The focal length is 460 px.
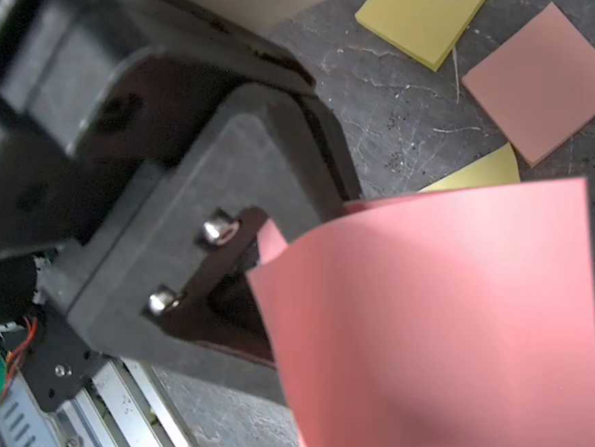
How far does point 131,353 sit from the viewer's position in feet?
0.374

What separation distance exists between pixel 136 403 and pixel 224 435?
0.258 feet

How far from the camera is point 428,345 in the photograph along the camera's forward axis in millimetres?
95

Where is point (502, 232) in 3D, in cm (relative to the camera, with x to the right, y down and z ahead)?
(3.9, 0.2, 8.3)

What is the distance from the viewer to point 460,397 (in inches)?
3.76

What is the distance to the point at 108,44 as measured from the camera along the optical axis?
7.3cm

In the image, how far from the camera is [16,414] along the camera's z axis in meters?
0.417

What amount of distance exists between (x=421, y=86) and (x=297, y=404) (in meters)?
0.270

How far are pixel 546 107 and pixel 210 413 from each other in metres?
0.305

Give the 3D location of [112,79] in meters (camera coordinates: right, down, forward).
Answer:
(-0.024, -0.018, 0.073)

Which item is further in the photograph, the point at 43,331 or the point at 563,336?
the point at 43,331

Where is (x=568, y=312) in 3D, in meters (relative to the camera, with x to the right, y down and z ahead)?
(0.053, 0.016, 0.080)

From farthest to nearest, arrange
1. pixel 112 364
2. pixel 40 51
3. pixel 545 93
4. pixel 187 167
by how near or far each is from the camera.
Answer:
pixel 112 364, pixel 545 93, pixel 187 167, pixel 40 51

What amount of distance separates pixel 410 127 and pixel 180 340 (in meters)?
0.251

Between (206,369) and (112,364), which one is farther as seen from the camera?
(112,364)

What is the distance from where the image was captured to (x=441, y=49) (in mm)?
318

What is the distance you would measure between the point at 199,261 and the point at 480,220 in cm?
5.8

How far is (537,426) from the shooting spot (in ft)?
0.295

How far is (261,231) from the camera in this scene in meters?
0.108

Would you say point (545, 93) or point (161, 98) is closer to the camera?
point (161, 98)

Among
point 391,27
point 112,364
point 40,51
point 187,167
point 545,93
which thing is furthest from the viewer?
point 112,364

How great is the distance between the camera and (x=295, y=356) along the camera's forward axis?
3.99 inches
